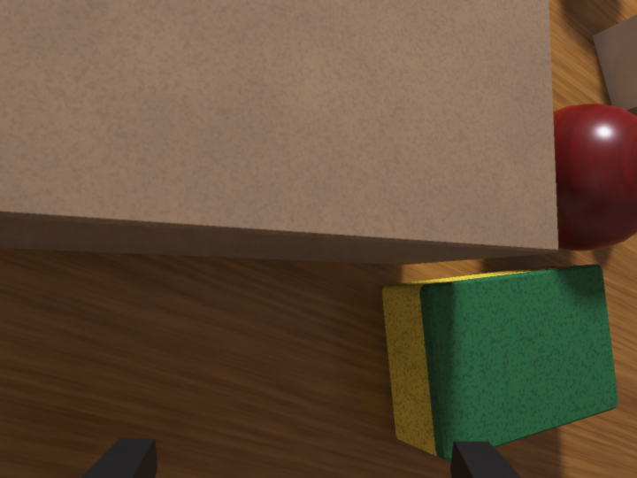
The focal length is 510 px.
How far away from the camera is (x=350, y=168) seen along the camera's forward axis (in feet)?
0.35

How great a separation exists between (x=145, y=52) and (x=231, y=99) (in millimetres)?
17

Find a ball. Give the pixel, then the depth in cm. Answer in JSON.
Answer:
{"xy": [595, 175], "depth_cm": 17.4}

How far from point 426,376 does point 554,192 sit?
0.07 metres

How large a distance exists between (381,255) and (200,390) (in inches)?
2.72

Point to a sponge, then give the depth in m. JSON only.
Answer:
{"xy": [498, 355], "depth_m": 0.173}

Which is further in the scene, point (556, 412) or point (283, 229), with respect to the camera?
point (556, 412)

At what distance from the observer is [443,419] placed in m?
0.16

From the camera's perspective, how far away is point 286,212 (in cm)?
9.9

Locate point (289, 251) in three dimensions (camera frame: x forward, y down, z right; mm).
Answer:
(139, 3, -8)

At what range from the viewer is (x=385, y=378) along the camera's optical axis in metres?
0.19

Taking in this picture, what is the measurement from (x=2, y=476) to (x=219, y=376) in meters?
0.06

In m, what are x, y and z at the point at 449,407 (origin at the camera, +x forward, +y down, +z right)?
(0.162, 0.053, 0.041)

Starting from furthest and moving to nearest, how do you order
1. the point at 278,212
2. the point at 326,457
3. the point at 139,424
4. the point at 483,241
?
the point at 326,457 > the point at 139,424 > the point at 483,241 > the point at 278,212

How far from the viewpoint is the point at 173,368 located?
0.15 meters

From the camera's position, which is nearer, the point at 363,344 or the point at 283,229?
the point at 283,229

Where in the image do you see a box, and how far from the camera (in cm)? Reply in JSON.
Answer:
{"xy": [279, 128], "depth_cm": 10.0}

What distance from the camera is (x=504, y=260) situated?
0.714ft

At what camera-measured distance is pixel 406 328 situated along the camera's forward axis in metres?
0.17

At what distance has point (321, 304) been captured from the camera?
0.18m
